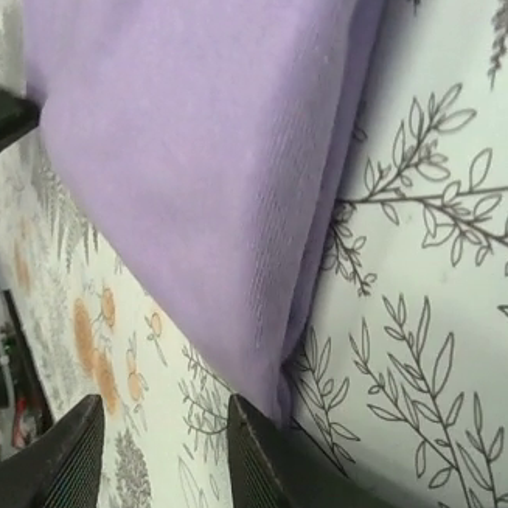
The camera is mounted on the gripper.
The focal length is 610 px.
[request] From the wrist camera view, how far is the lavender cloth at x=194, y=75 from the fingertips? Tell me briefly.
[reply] It's 0.076 m.
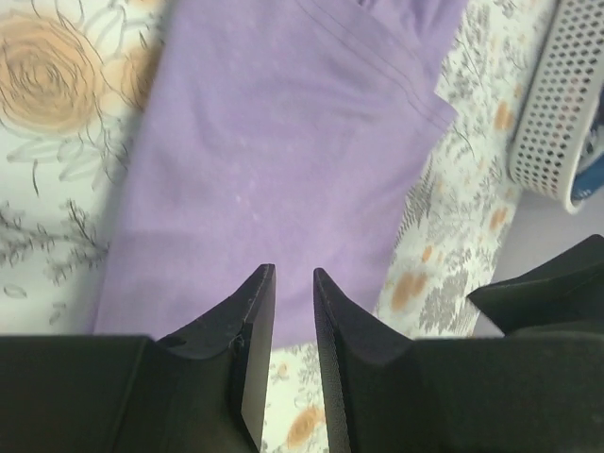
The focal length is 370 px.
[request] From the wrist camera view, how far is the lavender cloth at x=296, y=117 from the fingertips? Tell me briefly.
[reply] It's 0.111 m.
